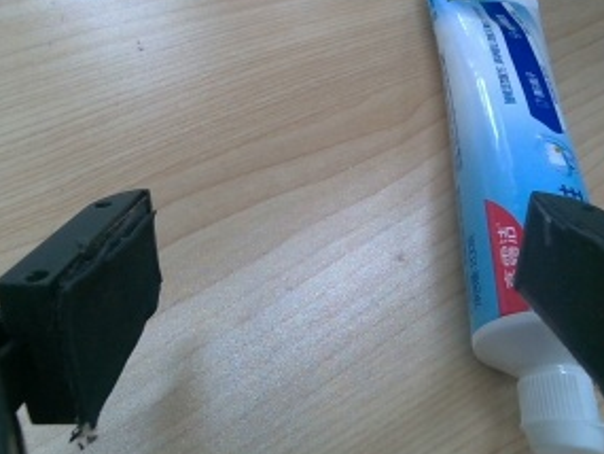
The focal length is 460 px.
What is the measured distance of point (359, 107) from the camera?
188mm

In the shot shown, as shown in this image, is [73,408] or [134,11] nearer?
[73,408]

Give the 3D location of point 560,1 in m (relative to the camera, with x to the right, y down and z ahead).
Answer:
(0.140, -0.122, 0.244)

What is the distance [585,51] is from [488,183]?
0.455 feet

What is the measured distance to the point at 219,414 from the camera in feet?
0.408

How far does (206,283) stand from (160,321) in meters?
0.018

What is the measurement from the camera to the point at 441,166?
17.6 cm

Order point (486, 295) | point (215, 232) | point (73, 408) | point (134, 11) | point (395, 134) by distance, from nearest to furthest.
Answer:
point (73, 408) < point (486, 295) < point (215, 232) < point (395, 134) < point (134, 11)

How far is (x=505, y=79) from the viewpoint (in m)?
0.158

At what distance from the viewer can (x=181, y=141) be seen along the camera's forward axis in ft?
0.560

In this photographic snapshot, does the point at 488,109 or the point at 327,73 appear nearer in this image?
the point at 488,109

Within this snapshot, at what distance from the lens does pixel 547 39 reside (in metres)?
0.224

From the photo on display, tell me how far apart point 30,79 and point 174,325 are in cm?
11.9

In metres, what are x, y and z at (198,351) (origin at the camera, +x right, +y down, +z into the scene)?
(-0.030, 0.035, 0.132)

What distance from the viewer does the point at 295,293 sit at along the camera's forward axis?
0.472ft

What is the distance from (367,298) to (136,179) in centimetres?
8.9

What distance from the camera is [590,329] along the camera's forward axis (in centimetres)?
7.7

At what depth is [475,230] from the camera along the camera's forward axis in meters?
0.135

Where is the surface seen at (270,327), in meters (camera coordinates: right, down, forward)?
(-0.009, 0.030, 0.138)

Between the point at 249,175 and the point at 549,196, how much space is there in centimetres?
10.2

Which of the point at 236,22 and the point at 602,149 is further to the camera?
the point at 236,22

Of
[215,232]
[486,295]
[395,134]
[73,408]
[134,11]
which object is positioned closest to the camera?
[73,408]
